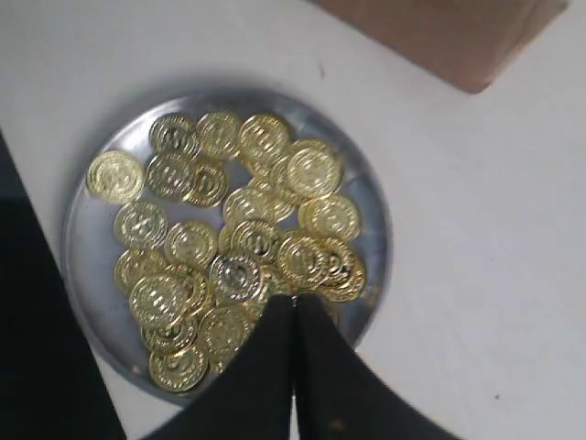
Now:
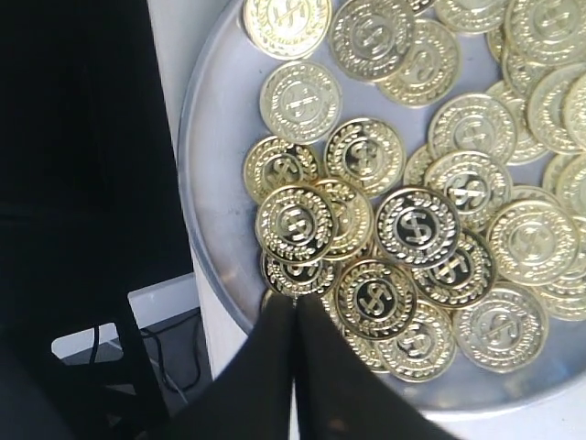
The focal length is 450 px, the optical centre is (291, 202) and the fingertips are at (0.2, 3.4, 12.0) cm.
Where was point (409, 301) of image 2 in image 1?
[246, 325]
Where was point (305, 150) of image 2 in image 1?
[152, 252]
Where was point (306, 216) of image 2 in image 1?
[162, 292]
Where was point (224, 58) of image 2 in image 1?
[83, 212]
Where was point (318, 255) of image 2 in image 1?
[178, 315]
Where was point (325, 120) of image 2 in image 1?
[159, 230]
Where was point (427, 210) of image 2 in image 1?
[237, 262]
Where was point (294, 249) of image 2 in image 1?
[160, 317]
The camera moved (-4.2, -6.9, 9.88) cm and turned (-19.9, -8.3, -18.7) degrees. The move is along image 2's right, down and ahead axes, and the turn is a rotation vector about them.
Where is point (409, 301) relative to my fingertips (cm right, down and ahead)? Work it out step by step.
Match in image 1: (246, 325)
Lens distortion: small
Without the rotation = (246, 325) rotated by (19.9, 8.3, 18.7) degrees = (300, 158)
Shift in y = 158 - 301 = -143 px
Pixels from centre = 158 - 202 = -44 px
Depth = (focal length * move down - pixels from centre * move ahead) / shift = (450 * (-6.9) - (-44) * 9.88) / (-143) = (-3105 - (-434.72)) / (-143) = -2670.28 / (-143) = 18.7 cm
Right of the camera = (x - centre x) * depth / focal length = (409 - 291) * 18.7 / 450 = 4.9 cm
Down from the camera = (y - centre y) * depth / focal length = (301 - 202) * 18.7 / 450 = 4.1 cm
From the fingertips = (right, down, depth) - fingertips = (4.9, 4.1, 18.7) - (0.2, 3.4, 12.0) = (4.7, 0.7, 6.7) cm
Between the fingers? no
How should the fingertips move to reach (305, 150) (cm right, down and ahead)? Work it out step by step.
Match in image 1: (152, 252)
Lens distortion: small
Without the rotation = (152, 252) rotated by (19.9, 8.3, 18.7) degrees = (234, 59)
Shift in y = 59 - 150 = -91 px
Pixels from centre = 59 - 202 = -143 px
Depth = (focal length * move down - pixels from centre * move ahead) / shift = (450 * (-6.9) - (-143) * 9.88) / (-91) = (-3105 - (-1412.84)) / (-91) = -1692.16 / (-91) = 18.6 cm
Right of the camera = (x - centre x) * depth / focal length = (305 - 291) * 18.6 / 450 = 0.6 cm
Down from the camera = (y - centre y) * depth / focal length = (150 - 202) * 18.6 / 450 = -2.1 cm
From the fingertips = (right, down, depth) - fingertips = (0.6, -2.1, 18.6) - (0.2, 3.4, 12.0) = (0.4, -5.5, 6.6) cm
Between the fingers? no
